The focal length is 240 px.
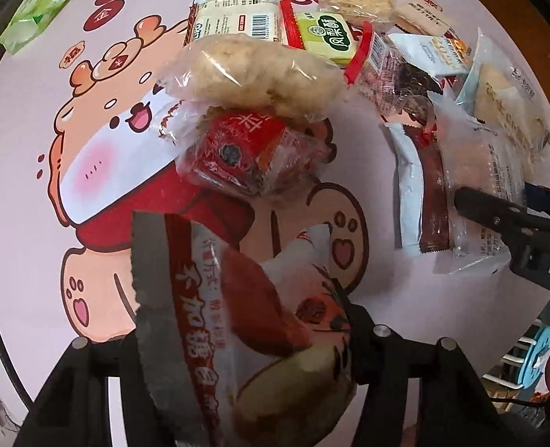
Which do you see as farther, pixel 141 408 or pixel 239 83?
pixel 239 83

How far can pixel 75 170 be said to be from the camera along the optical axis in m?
0.123

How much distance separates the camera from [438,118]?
12.3 cm

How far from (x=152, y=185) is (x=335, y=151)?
0.363 feet

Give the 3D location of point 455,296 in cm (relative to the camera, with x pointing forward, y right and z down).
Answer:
(13.5, 13.5, 5.4)

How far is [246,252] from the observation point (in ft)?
0.417

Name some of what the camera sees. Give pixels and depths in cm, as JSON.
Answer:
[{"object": "red-wrapped snack", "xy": [247, 153], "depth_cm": 9.7}]

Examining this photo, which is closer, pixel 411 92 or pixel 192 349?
pixel 192 349

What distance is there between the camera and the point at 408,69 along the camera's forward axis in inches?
5.16

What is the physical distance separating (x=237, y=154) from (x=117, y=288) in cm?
10.6

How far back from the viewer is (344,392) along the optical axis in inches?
2.50

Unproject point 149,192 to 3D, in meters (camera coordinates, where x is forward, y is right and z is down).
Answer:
(0.126, -0.073, -0.018)

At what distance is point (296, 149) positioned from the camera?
112 millimetres

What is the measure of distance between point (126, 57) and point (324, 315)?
0.737 ft

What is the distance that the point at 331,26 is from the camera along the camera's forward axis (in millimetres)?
129

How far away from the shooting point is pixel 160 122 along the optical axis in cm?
10.8

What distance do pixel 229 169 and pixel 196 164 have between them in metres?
0.020

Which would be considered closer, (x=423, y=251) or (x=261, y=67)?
(x=261, y=67)
